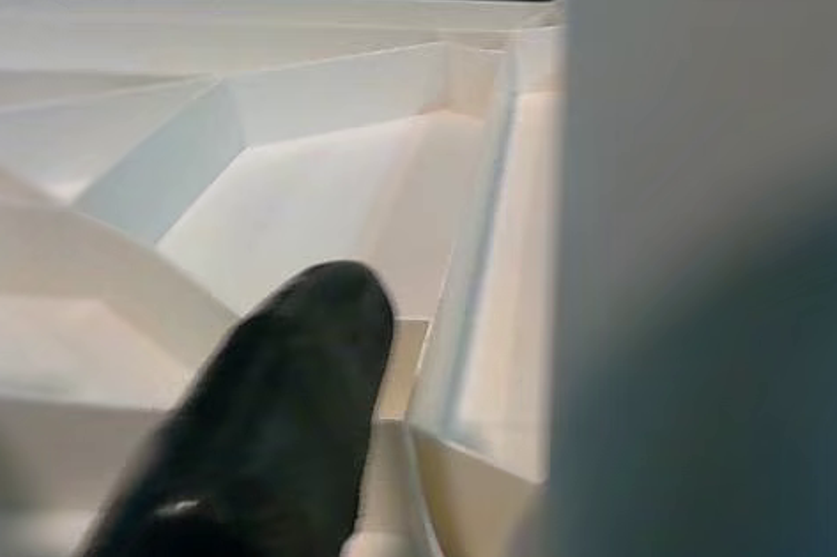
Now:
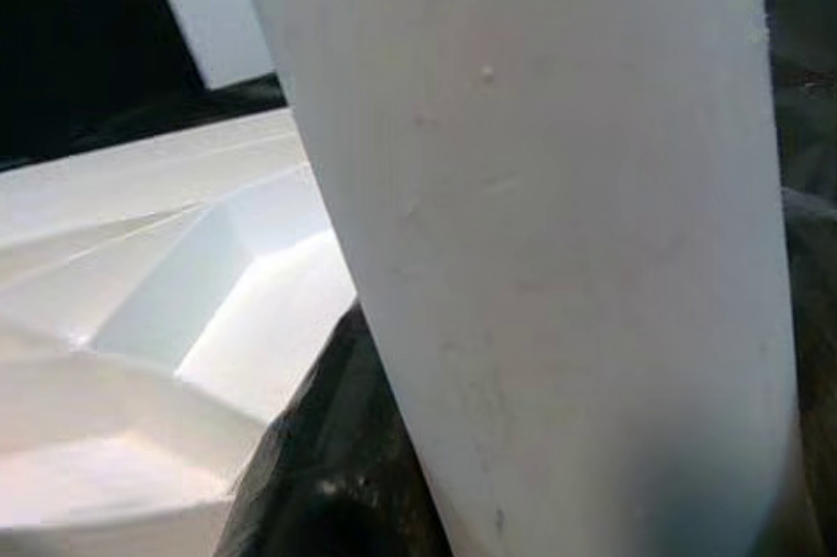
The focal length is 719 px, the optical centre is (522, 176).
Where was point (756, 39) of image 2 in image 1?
moved
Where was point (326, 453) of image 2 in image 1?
on the gripper
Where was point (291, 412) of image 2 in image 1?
on the gripper
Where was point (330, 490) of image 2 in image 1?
on the gripper
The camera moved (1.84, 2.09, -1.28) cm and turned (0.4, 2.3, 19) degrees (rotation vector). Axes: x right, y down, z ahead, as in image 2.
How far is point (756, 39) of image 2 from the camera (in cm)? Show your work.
Same point in image 1: it moved, so can't triangulate
Depth by eye ≈ 5.5 cm
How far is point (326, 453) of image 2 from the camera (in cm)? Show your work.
Same point in image 1: it moves with the camera, so can't triangulate
Depth by eye ≈ 5.7 cm
